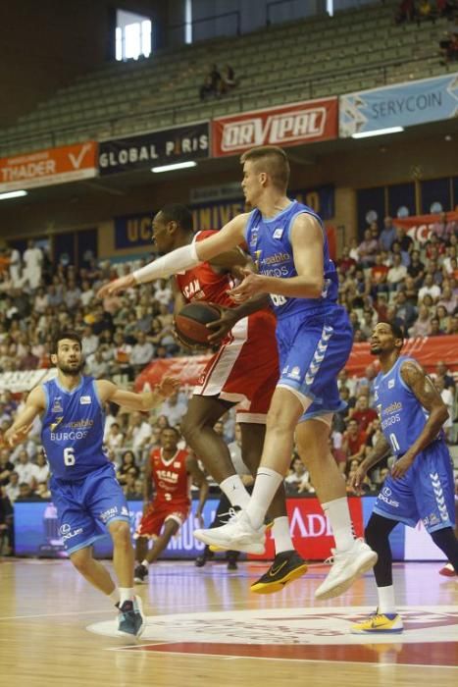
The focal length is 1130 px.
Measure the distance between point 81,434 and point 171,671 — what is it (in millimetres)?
2624

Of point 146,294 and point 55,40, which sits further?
point 55,40

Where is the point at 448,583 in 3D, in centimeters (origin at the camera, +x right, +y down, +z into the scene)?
(231, 252, 1183)

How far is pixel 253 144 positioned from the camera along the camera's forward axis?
2342 cm

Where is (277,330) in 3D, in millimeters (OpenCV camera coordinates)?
(269, -74, 6301)

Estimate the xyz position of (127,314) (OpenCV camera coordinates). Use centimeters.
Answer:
(-222, -63, 2453)

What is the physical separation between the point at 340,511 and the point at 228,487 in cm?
75

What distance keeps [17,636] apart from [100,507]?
3.29 ft

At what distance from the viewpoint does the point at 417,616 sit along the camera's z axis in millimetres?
8367

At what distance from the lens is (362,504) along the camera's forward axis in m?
15.3

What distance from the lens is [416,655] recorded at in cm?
604

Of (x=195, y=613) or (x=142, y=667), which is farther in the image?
(x=195, y=613)

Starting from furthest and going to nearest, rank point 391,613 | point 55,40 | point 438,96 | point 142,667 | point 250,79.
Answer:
point 55,40 > point 250,79 > point 438,96 > point 391,613 > point 142,667

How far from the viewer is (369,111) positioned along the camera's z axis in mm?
22141

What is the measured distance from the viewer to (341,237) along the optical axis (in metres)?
26.3

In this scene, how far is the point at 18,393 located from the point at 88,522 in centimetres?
1531

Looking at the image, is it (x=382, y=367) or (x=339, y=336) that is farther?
(x=382, y=367)

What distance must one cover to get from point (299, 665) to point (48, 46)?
95.2 ft

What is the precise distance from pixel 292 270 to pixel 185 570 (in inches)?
381

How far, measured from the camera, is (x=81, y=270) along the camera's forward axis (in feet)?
92.5

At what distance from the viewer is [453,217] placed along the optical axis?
2111 centimetres

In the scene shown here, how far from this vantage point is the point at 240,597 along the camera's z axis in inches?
418

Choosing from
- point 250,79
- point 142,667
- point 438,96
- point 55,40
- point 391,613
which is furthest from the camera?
point 55,40
